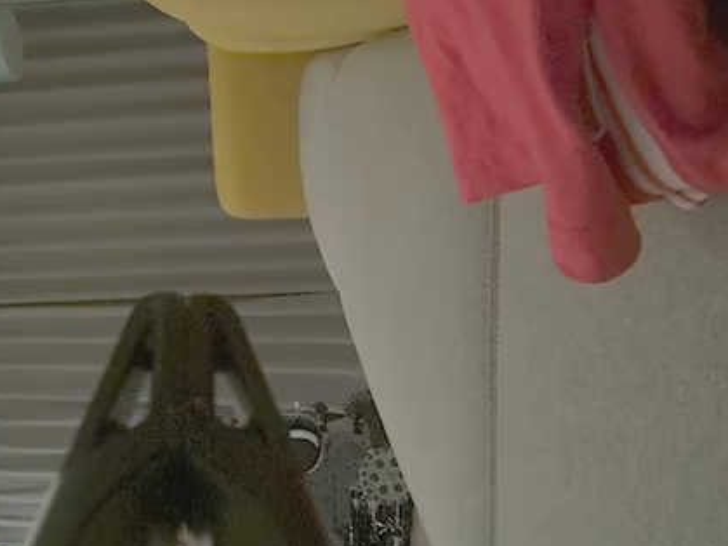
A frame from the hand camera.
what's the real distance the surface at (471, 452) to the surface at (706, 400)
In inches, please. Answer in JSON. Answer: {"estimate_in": 6.9}
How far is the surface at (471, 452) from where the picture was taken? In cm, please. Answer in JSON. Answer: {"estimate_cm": 39.3}
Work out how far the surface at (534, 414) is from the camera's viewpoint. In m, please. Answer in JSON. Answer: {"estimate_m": 0.322}
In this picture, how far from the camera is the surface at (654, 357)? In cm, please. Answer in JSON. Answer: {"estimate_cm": 24.6}
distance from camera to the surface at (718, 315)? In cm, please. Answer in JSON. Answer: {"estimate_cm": 22.0}
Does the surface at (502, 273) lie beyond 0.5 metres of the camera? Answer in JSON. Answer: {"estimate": false}
